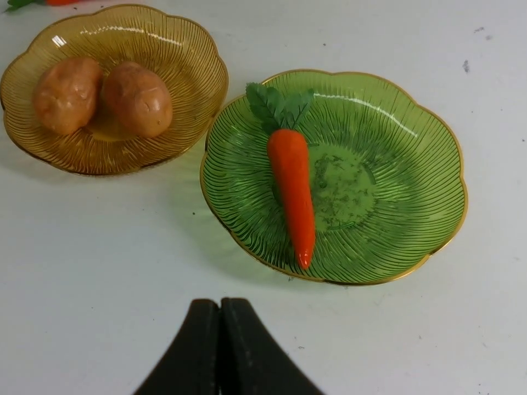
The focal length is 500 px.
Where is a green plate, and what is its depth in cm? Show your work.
Pixel: (422, 164)
Opposite edges: (200, 169), (465, 185)
Size in the image = sqrt((465 - 200)**2 + (185 - 169)**2) = 265 px
Physical size ~ 24.6 cm
Distance = focal length * physical size / size in the image = 500 * 24.6 / 265 = 46.4 cm
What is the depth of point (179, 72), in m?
0.58
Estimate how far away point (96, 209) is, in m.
0.52
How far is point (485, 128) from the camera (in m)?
0.54
